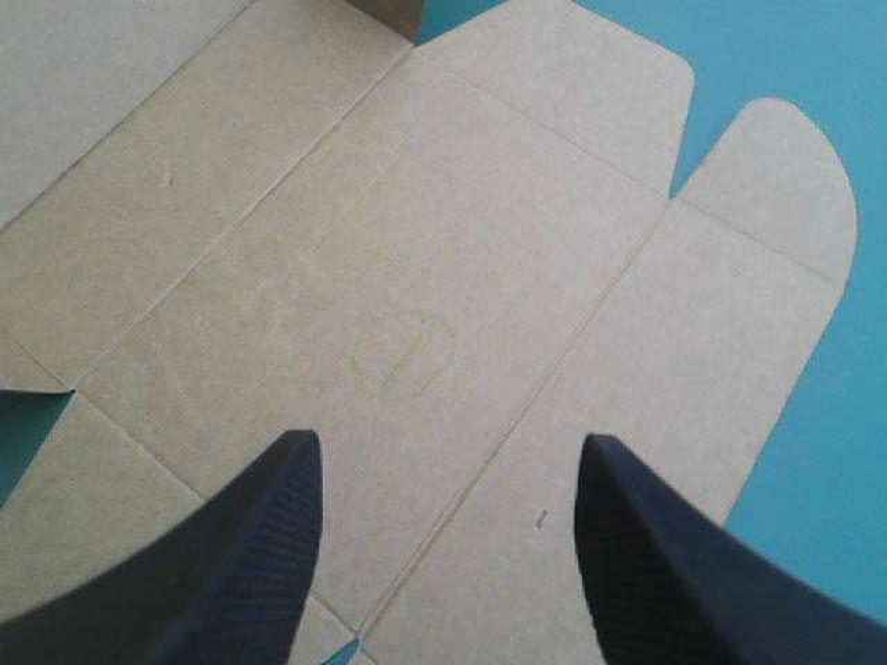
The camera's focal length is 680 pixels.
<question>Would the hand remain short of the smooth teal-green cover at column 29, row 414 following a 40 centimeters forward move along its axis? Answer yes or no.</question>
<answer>no</answer>
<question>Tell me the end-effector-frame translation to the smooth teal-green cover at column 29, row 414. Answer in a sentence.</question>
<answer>The gripper should go 19.8 centimeters left, 9.4 centimeters down and 18.4 centimeters forward.</answer>
